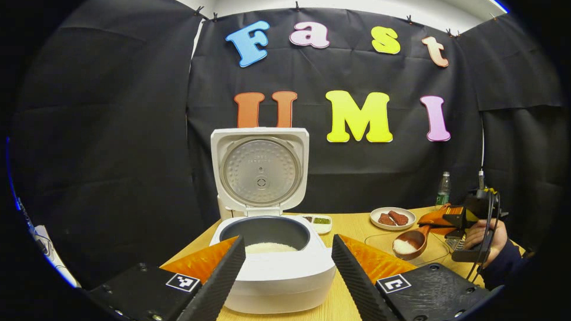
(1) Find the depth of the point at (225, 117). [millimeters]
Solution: Roughly 910 millimeters.
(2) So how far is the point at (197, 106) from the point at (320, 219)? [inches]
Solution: Roughly 34.7 inches.
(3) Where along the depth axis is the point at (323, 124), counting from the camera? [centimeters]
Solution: Roughly 89.2 centimeters.
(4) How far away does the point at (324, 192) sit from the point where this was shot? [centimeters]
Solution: Roughly 90.8 centimeters.
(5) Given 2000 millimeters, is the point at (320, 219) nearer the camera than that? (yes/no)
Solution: Yes.
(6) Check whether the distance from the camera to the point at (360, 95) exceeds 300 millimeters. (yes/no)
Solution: Yes.
